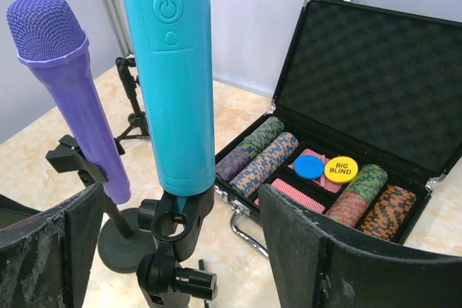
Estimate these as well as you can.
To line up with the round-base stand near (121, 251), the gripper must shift left.
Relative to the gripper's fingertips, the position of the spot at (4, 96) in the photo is higher.
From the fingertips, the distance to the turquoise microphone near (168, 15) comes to 0.084 m.
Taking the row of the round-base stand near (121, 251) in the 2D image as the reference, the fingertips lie above it.
